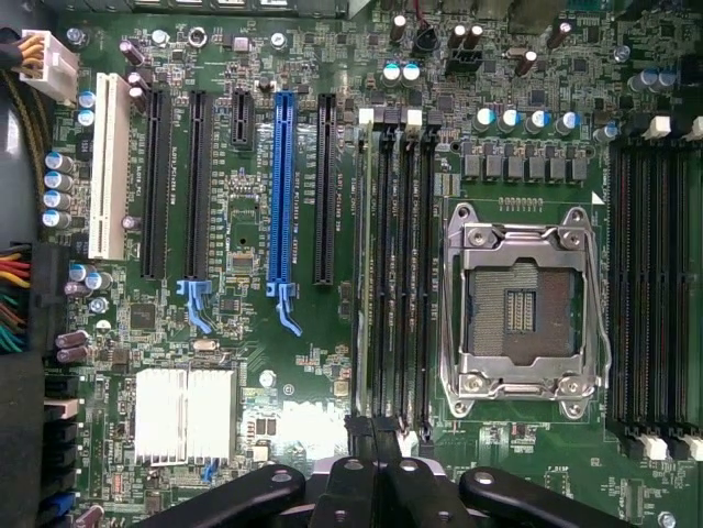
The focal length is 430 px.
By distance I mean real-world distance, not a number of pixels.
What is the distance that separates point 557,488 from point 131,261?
23.6 centimetres

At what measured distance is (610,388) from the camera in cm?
20.8

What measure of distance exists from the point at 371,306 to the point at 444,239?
4.7 centimetres

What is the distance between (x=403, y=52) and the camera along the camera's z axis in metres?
0.214

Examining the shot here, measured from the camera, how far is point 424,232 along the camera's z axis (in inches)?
8.26

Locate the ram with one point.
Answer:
(367, 264)

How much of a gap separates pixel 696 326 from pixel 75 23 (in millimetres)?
342

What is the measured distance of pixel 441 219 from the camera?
21.1 centimetres

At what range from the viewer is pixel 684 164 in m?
0.210

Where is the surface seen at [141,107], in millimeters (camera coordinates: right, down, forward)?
(-102, -78, 208)

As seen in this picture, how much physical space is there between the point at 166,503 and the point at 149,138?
175 mm

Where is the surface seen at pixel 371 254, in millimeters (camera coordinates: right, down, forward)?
(10, -7, 209)

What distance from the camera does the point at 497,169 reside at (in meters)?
0.207

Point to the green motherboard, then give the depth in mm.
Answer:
[319,329], 209 mm

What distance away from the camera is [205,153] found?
8.28 inches

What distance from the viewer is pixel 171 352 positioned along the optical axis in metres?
0.209
